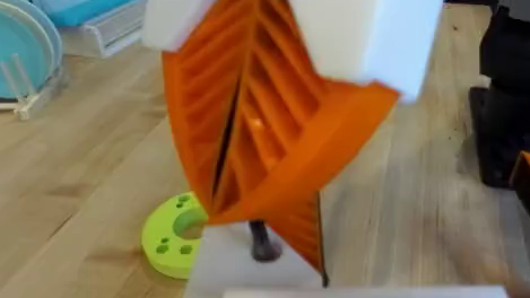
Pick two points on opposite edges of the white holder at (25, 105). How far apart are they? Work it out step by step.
Actual size ≈ 7.4 cm
Edge pixels: (13, 54), (16, 114)
Size in the image = √((16 − 13)² + (114 − 54)²) = 60 px
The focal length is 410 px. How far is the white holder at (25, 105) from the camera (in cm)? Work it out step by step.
Distance from the camera = focal length × actual size ÷ size in the image = 410 × 7.4 ÷ 60 = 50.6 cm
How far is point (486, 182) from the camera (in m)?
0.421
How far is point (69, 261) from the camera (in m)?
0.343
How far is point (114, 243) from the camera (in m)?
0.358
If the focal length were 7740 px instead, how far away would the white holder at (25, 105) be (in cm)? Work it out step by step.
Distance from the camera = focal length × actual size ÷ size in the image = 7740 × 7.4 ÷ 60 = 954.6 cm
